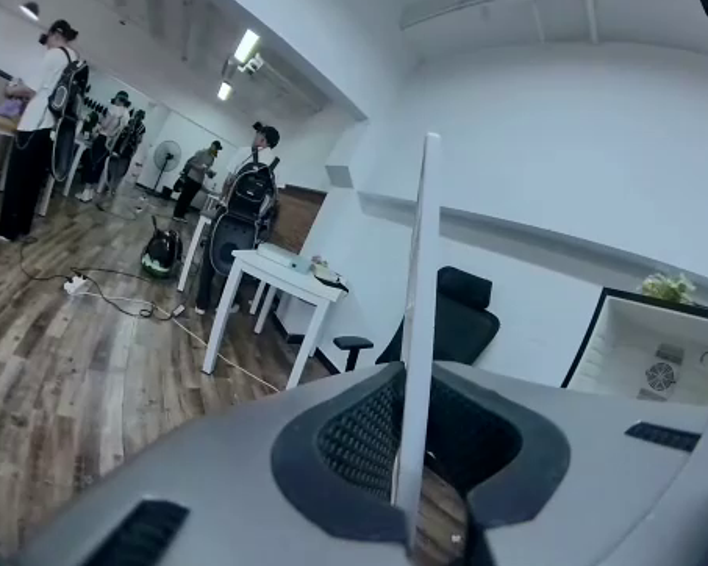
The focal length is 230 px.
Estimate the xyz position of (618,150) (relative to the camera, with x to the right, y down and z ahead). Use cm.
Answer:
(125.0, -61.3, 58.1)

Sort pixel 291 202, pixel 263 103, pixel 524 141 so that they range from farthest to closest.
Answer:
pixel 263 103, pixel 291 202, pixel 524 141

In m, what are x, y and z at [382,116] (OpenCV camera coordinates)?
(0.200, -1.505, 1.821)

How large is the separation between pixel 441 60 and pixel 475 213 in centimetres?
182.6

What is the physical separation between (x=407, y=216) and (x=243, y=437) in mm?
1713

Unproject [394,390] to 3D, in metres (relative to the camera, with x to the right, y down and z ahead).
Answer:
(0.016, 0.045, 0.095)

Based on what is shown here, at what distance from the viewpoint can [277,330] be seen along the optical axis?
220.1 cm

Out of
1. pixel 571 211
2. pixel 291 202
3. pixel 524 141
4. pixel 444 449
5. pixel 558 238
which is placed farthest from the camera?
pixel 291 202

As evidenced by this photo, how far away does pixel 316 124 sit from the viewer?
310.8cm

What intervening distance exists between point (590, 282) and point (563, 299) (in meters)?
0.16

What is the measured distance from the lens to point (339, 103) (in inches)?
69.05

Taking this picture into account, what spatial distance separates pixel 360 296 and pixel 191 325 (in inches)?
50.53

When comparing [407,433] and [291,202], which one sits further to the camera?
[291,202]

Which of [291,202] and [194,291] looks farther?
[291,202]

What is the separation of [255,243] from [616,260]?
91.77 inches

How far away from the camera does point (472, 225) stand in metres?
1.26

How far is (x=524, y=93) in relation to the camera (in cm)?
96.6

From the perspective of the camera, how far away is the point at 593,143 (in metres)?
0.68

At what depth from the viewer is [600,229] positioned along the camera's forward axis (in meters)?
0.66

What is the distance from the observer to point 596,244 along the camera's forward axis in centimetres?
68.3

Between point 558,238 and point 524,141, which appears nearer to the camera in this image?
point 558,238

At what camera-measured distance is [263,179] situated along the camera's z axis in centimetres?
174.3

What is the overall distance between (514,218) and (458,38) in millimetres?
1847
